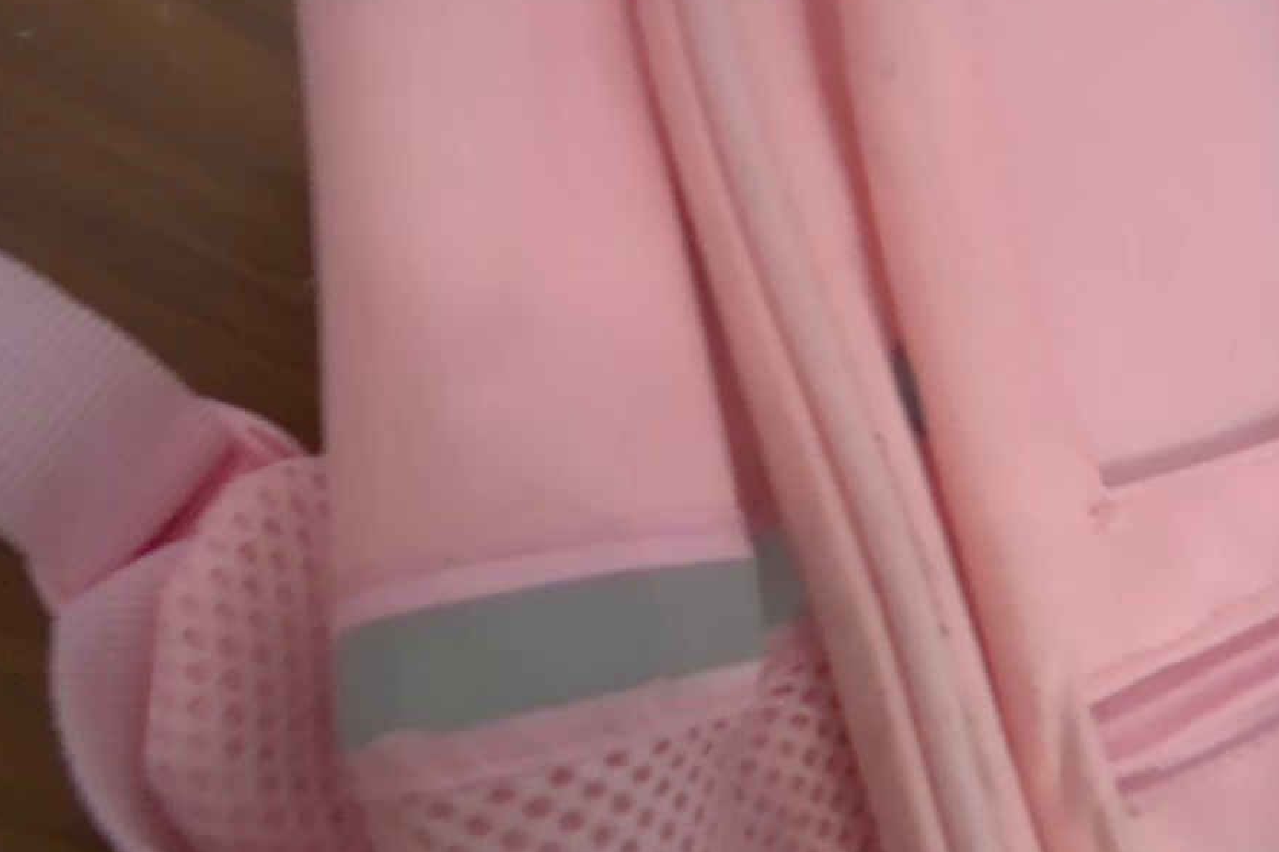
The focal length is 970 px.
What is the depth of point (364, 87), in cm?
10.3
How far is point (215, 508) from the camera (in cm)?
11.1
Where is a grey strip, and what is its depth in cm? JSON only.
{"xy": [498, 656], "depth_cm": 9.1}
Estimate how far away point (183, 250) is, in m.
0.132
